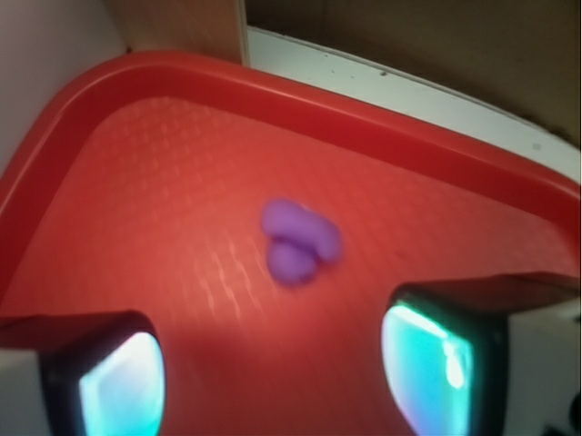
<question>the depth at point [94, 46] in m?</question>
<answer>Approximately 0.14m</answer>
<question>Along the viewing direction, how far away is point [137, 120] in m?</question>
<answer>Approximately 0.15m</answer>
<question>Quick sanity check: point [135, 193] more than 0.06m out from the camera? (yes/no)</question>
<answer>Yes</answer>
